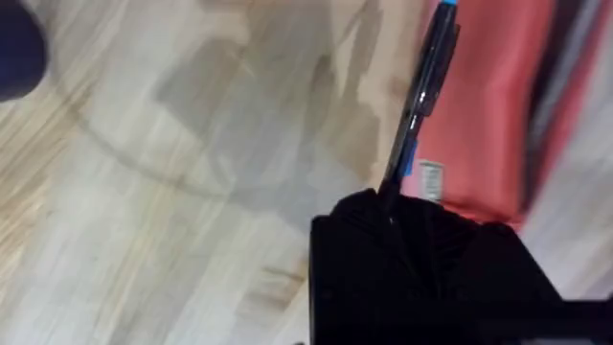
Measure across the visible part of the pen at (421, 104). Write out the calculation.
True size ≈ 1.5 cm
Opposite edges: (406, 99), (433, 108)
Size in pixels = √((433 - 406)² + (108 - 99)²) = 28 px
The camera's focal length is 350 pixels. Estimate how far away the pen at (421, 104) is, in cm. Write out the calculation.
Depth = focal length × true size / size in pixels = 350 × 1.5 / 28 = 18.8 cm
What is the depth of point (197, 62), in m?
0.250
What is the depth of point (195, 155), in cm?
27.5
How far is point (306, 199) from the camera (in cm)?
30.6
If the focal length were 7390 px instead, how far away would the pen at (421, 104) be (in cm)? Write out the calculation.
Depth = focal length × true size / size in pixels = 7390 × 1.5 / 28 = 395.9 cm
